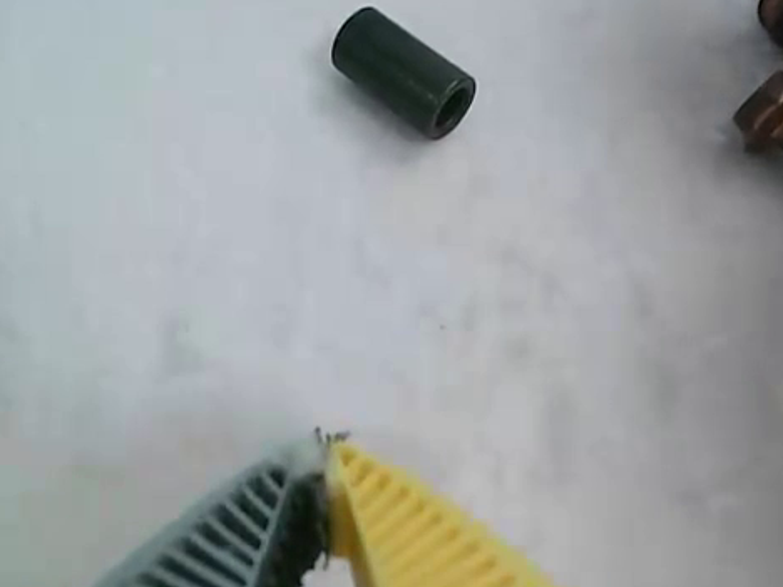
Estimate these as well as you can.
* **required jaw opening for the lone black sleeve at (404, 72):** 1.8 cm
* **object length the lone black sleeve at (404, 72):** 4.0 cm
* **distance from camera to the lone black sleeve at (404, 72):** 19.0 cm
